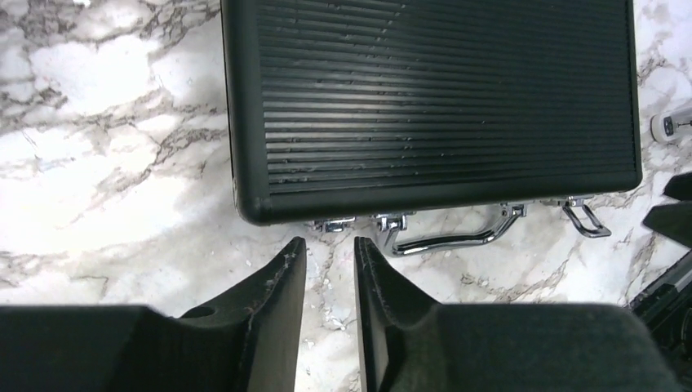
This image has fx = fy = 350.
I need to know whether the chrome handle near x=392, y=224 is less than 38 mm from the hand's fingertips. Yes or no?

No.

